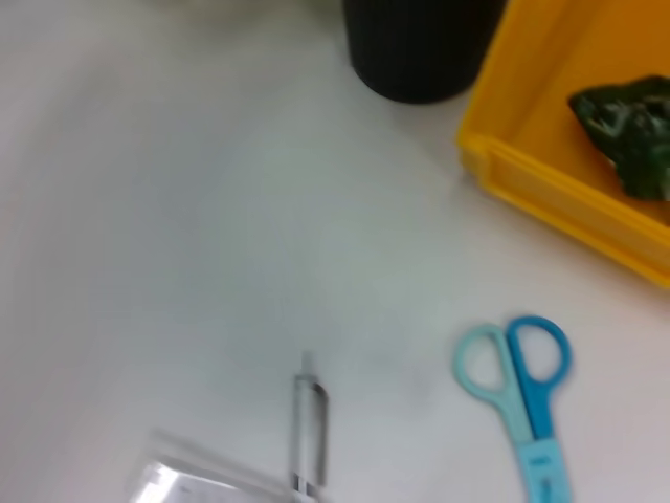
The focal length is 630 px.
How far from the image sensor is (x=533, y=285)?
300mm

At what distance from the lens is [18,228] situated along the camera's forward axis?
336 millimetres

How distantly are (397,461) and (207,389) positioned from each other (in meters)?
0.09

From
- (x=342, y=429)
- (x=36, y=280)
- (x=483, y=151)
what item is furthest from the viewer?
(x=36, y=280)

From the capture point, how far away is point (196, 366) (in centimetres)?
30.5

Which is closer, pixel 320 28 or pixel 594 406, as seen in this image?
pixel 594 406

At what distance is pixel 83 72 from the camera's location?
0.36 m

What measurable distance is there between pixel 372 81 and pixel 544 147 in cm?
9.3

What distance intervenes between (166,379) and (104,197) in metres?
0.10

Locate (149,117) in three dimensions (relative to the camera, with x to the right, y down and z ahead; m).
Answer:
(-0.105, -0.073, 0.347)

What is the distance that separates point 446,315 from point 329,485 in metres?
0.09

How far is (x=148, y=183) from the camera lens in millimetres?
335

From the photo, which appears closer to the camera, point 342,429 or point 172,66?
point 342,429

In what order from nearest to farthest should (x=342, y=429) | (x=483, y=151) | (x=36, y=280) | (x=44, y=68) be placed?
(x=483, y=151)
(x=342, y=429)
(x=36, y=280)
(x=44, y=68)

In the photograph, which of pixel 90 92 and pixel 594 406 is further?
pixel 90 92

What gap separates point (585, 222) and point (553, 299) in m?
0.04

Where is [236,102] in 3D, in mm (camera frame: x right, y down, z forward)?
(-57, -82, 344)

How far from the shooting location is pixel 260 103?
1.123 ft

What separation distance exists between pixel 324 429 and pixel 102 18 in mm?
263

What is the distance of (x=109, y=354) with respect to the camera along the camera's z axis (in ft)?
1.02

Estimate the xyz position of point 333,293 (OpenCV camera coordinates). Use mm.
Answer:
(-4, 20, 309)

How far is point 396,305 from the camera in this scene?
304 mm

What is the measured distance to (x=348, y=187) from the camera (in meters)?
0.32
